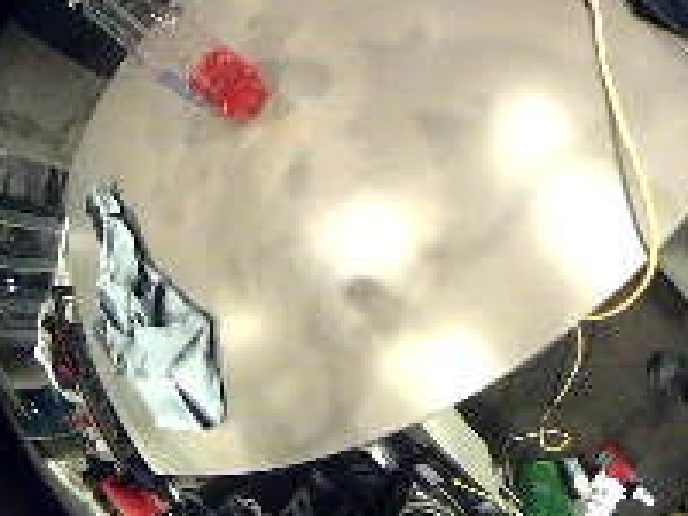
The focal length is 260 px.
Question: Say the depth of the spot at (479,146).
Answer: 170 mm.

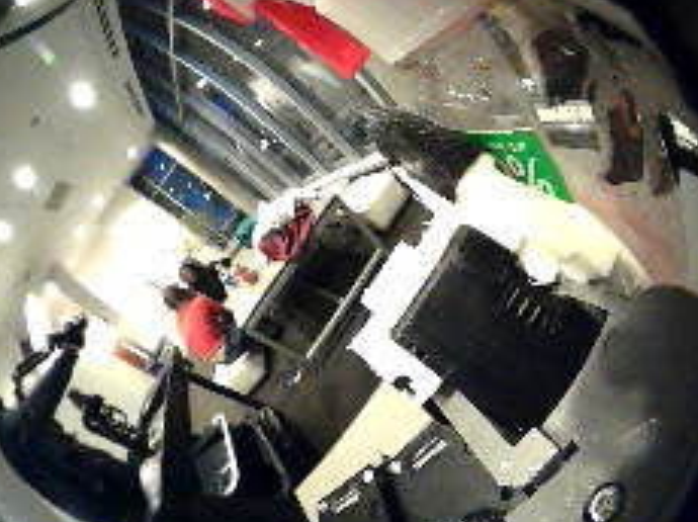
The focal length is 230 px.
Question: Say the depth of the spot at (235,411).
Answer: 1545 mm.

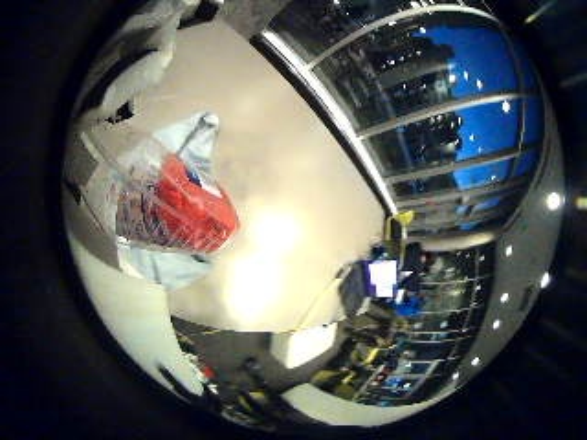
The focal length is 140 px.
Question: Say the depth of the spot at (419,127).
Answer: 1756 mm.

